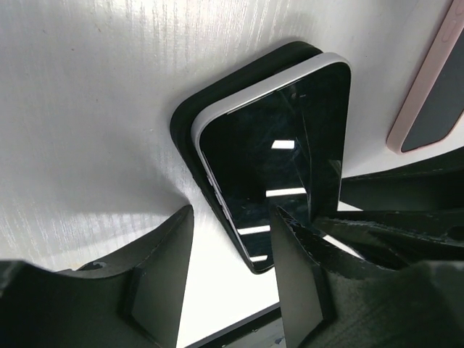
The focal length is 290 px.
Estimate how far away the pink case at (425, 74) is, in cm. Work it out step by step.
Physical size ≈ 1.1 cm
Edges: (419, 71), (436, 79)
Size in the image = √((436 - 419)² + (79 - 71)²) = 19 px
Distance = focal length × physical size / size in the image = 290 × 1.1 / 19 = 16.8 cm
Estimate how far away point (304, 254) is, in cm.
8.3
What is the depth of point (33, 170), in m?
0.10
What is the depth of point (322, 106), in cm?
12.2
